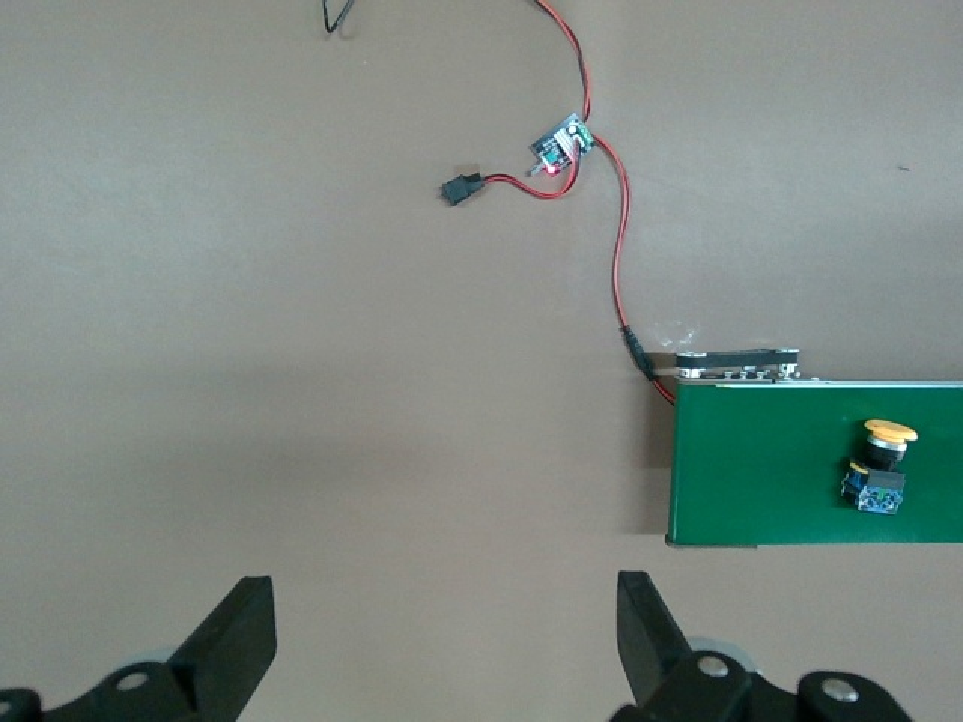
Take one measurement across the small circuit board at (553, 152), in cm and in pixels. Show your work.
Physical span ≈ 6.3 cm
Endpoints: (530, 170), (587, 128)
Apparent span = √((587 - 530)² + (170 - 128)²) = 71 px
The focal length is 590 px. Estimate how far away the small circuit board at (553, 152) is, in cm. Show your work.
Depth = focal length × physical span / apparent span = 590 × 6.3 / 71 = 52.4 cm
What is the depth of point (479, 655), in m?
0.625
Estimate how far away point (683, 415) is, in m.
0.516
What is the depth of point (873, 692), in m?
0.094
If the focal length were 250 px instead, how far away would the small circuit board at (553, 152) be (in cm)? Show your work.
Depth = focal length × physical span / apparent span = 250 × 6.3 / 71 = 22.2 cm
